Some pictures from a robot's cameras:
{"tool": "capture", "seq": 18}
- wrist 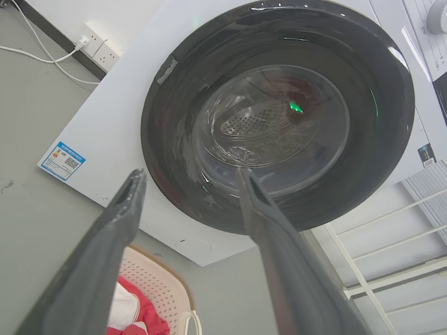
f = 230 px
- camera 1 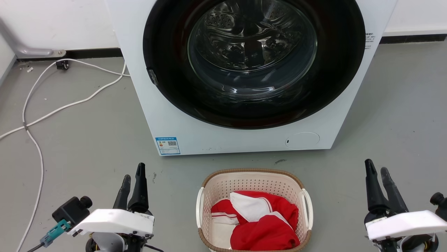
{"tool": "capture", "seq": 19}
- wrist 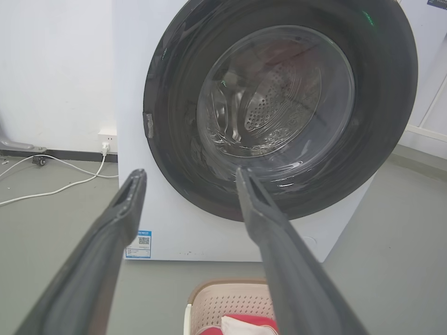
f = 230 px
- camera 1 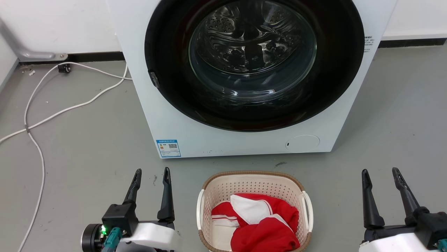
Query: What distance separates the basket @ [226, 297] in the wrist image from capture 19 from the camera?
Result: Around 20.5 in
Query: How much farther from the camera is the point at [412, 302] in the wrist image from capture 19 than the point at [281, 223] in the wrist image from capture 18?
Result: 25.2 in
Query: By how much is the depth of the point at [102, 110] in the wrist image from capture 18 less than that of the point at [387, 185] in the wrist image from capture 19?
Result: 36.0 in
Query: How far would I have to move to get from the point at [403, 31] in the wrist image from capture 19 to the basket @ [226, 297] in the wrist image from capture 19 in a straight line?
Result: Around 23.6 in
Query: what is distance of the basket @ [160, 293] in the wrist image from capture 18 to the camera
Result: Around 22.2 in
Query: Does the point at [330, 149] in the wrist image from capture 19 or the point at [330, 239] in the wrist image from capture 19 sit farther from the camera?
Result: The point at [330, 239] in the wrist image from capture 19
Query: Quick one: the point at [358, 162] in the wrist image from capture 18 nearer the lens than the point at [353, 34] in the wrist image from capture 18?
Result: No
